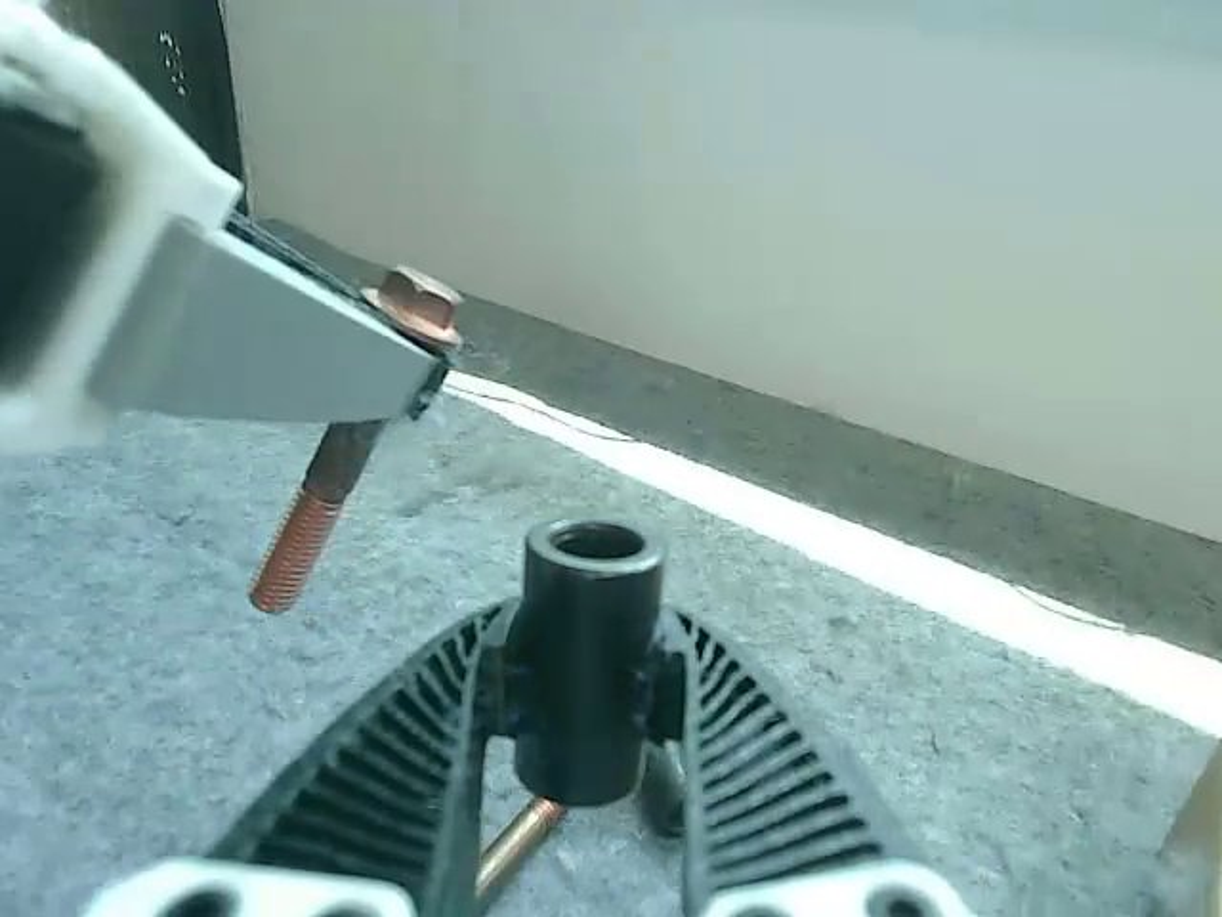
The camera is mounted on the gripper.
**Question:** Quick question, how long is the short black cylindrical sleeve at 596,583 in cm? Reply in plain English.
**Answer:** Lengthwise, the short black cylindrical sleeve at 596,583 comes in at around 3.8 centimeters.

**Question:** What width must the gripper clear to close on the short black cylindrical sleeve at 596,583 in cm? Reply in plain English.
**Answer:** To fit around the short black cylindrical sleeve at 596,583, the fingers should spread 1.9 centimeters.

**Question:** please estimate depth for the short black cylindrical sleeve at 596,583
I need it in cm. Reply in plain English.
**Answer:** Along the camera's viewing axis, the short black cylindrical sleeve at 596,583 is 10.5 centimeters out.

